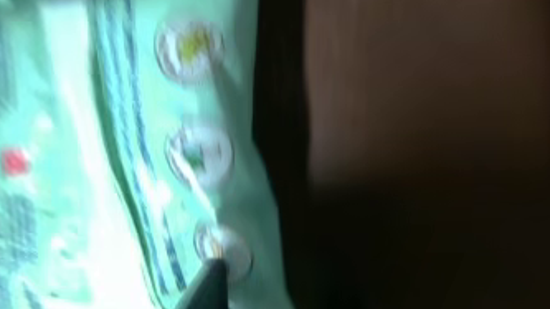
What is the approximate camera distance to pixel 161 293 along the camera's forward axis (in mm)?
121

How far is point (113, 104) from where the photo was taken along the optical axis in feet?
0.376

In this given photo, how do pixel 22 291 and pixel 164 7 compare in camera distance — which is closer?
pixel 164 7

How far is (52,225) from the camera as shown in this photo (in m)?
0.126

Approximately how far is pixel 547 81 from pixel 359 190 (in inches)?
1.85

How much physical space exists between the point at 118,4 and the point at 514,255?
0.332 ft

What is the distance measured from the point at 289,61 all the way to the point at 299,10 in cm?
1.2

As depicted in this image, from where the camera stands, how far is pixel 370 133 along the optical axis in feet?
0.398

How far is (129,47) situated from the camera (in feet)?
0.366

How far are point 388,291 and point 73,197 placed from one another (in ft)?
0.245

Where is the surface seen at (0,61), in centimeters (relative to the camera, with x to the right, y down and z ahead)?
(-6.4, -2.2, 12.1)

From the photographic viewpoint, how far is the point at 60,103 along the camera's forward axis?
0.119 m

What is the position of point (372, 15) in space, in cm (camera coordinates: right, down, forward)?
(2.2, -3.1, 11.9)

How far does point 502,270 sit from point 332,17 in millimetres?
67

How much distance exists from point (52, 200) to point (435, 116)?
9.0cm

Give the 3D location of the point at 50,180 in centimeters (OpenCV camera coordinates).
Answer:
(-5.2, 0.6, 12.4)

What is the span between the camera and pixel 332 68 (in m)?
0.121

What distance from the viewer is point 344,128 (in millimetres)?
122

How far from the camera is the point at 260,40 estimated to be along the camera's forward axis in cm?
12.2
